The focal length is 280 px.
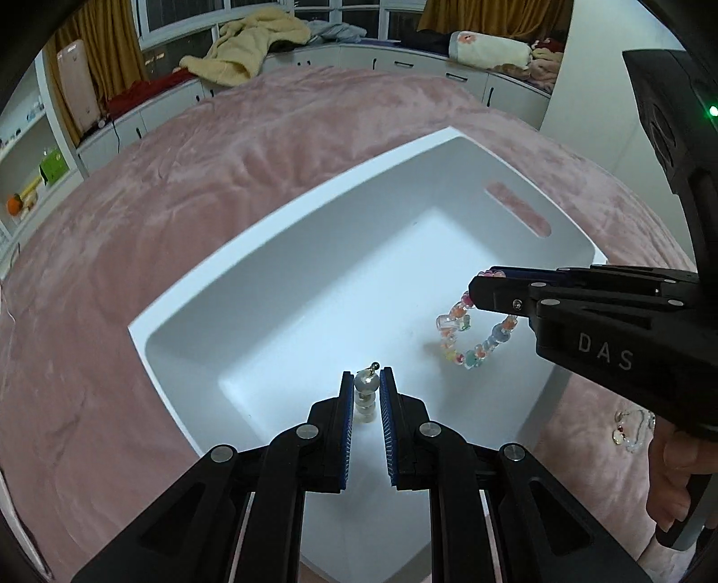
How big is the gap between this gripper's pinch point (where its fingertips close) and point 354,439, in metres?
0.080

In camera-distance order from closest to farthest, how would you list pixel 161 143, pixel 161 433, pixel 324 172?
pixel 161 433, pixel 324 172, pixel 161 143

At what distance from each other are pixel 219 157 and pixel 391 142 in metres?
0.260

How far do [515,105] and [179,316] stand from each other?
5.467 ft

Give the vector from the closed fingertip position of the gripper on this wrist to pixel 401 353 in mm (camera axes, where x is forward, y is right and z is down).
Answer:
(86, 31, 1)

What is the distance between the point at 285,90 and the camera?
560mm

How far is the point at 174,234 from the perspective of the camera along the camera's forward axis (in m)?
0.245

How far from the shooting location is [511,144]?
41.6 centimetres

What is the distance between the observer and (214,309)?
13.6 cm

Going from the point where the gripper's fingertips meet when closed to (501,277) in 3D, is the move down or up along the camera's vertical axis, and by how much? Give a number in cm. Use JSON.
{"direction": "up", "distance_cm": 5.1}

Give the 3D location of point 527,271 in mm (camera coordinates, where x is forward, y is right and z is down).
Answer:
(124, 85, -19)

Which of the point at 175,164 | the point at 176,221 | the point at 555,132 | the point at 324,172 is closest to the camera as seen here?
the point at 176,221

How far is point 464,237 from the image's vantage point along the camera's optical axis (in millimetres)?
275

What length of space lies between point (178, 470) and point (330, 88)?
786mm

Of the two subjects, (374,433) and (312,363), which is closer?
(374,433)

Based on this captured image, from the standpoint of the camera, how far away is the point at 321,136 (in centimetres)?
32.0

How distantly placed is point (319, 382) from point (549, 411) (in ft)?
0.518

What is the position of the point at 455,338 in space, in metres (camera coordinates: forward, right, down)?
(0.220, 0.077, 0.024)

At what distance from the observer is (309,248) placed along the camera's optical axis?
170mm

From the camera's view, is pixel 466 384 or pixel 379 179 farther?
pixel 466 384

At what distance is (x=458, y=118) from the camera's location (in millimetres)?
446

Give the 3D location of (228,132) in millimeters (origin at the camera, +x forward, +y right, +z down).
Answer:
(435, -276, -364)

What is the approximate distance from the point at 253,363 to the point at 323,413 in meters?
0.134

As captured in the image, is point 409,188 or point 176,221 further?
point 176,221

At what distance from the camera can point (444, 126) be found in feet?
1.340

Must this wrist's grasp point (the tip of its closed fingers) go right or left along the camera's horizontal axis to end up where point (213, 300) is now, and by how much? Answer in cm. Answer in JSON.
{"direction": "left", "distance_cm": 7.8}

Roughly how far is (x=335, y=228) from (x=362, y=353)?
0.322 ft
